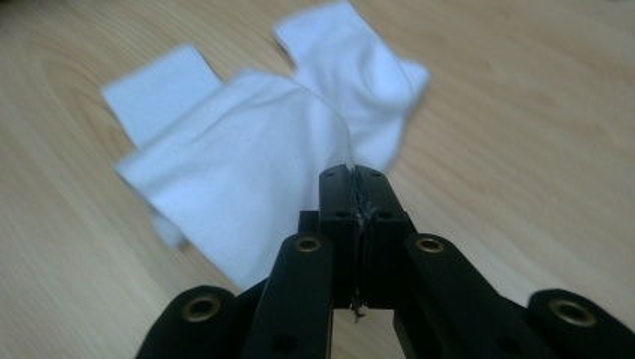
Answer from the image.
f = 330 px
- the spot at pixel x=465, y=87/the spot at pixel x=466, y=180 closer to camera: spot at pixel x=466, y=180
- straight-line distance the spot at pixel x=465, y=87 to the spot at pixel x=54, y=136 (metres): 0.285
- d(the spot at pixel x=466, y=180, the spot at pixel x=291, y=39) (metres): 0.158
- closest between the spot at pixel x=108, y=293 and the spot at pixel x=54, y=136: spot at pixel x=108, y=293
- the spot at pixel x=50, y=63 distance from viewpoint (metres): 0.241
